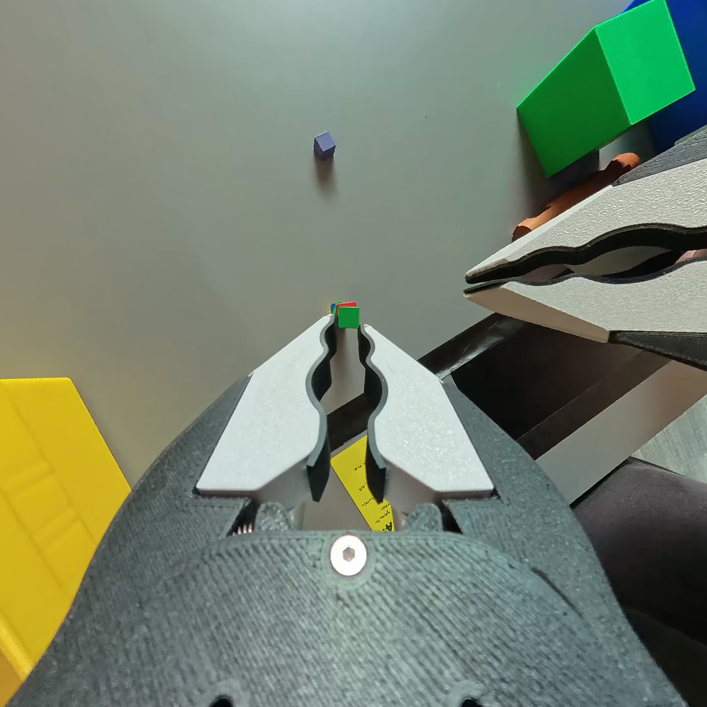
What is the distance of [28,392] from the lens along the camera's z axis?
13.7 centimetres

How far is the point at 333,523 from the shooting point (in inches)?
8.33

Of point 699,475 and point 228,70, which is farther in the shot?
point 699,475

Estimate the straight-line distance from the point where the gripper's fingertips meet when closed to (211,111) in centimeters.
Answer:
16.7

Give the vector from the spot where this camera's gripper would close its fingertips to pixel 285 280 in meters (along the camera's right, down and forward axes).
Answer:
(-0.045, -0.035, 0.047)

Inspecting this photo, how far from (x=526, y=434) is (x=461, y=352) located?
9.1 centimetres

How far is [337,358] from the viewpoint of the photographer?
209mm

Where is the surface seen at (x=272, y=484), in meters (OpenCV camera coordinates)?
(-0.018, 0.029, 0.065)

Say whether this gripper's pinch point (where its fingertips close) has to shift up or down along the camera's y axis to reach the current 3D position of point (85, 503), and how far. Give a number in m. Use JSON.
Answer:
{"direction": "down", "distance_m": 0.085}

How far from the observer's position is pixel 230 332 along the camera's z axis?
0.633 feet

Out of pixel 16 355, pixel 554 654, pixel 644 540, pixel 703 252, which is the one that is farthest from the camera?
pixel 644 540

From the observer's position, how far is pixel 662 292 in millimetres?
104

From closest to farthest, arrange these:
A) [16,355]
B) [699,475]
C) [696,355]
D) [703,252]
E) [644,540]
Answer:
[696,355] → [703,252] → [16,355] → [644,540] → [699,475]

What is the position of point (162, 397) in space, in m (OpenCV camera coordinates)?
(-0.119, 0.027, 0.185)

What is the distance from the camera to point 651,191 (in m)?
0.11

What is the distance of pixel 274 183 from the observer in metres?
0.20

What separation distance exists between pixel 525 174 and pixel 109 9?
0.29 metres

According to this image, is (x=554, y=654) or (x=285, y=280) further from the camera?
(x=285, y=280)

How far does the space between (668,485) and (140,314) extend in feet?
1.35

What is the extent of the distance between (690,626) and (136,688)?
289mm

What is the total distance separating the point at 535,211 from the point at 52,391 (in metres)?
0.34

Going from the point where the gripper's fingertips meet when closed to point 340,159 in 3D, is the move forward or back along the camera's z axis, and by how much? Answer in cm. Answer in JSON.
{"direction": "forward", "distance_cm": 5.2}

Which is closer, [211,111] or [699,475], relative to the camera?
[211,111]

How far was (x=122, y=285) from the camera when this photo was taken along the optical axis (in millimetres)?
178

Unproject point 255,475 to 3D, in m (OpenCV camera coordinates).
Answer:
(-0.022, 0.027, 0.067)

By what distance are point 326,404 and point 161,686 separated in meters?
0.17

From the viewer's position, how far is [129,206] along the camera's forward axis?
0.583ft
